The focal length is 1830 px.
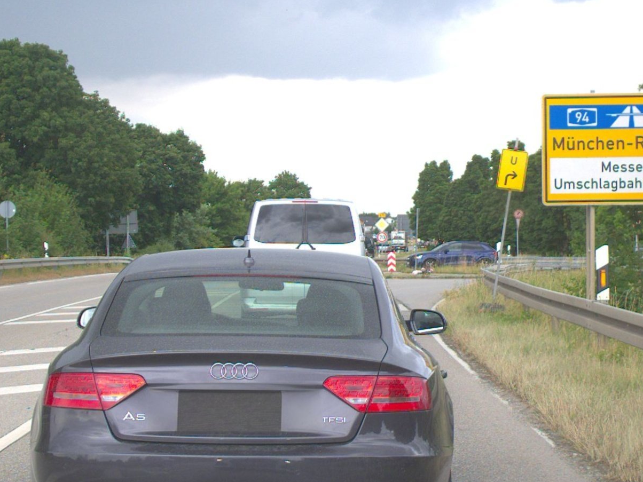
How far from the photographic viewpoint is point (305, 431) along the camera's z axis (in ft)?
23.3

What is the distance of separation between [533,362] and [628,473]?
7468mm

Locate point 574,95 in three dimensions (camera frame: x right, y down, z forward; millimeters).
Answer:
(3425, -1950, 24784)

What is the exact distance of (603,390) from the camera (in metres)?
14.7

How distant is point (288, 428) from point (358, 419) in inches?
10.5

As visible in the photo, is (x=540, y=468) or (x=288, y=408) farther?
(x=540, y=468)

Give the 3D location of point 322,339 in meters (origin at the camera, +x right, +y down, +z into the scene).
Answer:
(0.00, 0.39, 7.19)

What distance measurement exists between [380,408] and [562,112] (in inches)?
714

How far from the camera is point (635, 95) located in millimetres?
24699

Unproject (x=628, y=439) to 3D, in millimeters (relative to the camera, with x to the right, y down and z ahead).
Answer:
(1982, 1272, 11828)

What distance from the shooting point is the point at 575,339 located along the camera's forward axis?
21348mm

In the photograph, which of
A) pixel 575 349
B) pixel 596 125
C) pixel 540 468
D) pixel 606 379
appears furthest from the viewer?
pixel 596 125

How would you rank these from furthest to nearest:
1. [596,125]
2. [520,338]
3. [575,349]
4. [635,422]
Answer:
[596,125] > [520,338] > [575,349] > [635,422]

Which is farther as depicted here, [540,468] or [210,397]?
[540,468]

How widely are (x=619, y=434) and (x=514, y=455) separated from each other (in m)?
0.71

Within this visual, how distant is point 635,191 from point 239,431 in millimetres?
18211

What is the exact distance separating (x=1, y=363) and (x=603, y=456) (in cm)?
1000

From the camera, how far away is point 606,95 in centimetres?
2470

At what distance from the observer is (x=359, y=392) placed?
277 inches

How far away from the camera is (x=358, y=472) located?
704 cm

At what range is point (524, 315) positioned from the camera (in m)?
26.0

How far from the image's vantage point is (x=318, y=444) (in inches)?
276

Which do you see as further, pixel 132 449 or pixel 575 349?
pixel 575 349
